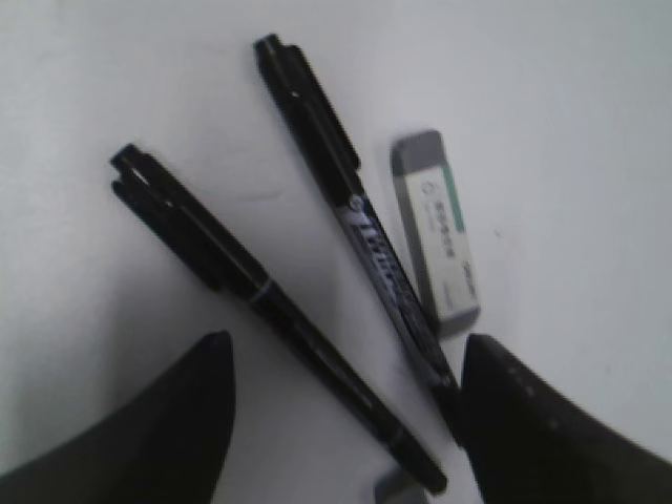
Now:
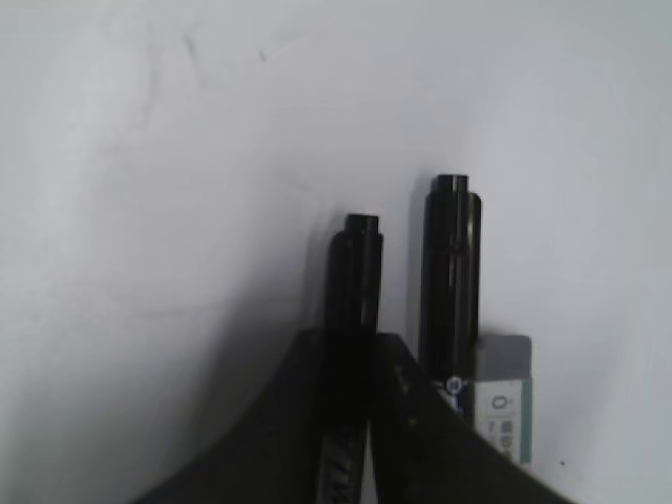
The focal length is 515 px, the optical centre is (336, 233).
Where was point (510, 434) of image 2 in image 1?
[443, 211]
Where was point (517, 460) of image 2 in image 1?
[453, 230]
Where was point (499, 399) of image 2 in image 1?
[427, 186]
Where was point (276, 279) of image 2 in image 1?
[220, 136]
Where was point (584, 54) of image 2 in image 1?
out of view
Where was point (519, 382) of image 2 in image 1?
[438, 168]
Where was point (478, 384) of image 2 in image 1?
[407, 178]
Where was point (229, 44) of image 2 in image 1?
out of view
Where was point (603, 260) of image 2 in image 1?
[487, 58]
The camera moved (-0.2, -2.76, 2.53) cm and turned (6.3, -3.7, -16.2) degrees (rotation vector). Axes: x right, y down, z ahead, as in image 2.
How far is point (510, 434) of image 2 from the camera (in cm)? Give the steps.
Same point in image 1: (443, 211)
Lens distortion: small
With the camera's turn undone = (443, 211) rotated by (-6.3, 3.7, 16.2) degrees = (472, 303)
Disparity in y = 303 − 434 = -131 px
Pixels from centre = 303 − 233 = 70 px
Depth = (focal length × move down − pixels from centre × move ahead) / disparity = (515 × (-2.76) − 70 × 2.53) / (-131) = (-1421.4 − 177.1) / (-131) = -1598.5 / (-131) = 12.2 cm
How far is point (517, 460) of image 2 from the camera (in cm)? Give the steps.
Same point in image 1: (453, 230)
Lens distortion: small
With the camera's turn undone = (453, 230) rotated by (-6.3, 3.7, 16.2) degrees = (477, 325)
Disparity in y = 325 − 460 = -135 px
Pixels from centre = 325 − 233 = 92 px
Depth = (focal length × move down − pixels from centre × move ahead) / disparity = (515 × (-2.76) − 92 × 2.53) / (-135) = (-1421.4 − 232.76) / (-135) = -1654.16 / (-135) = 12.3 cm
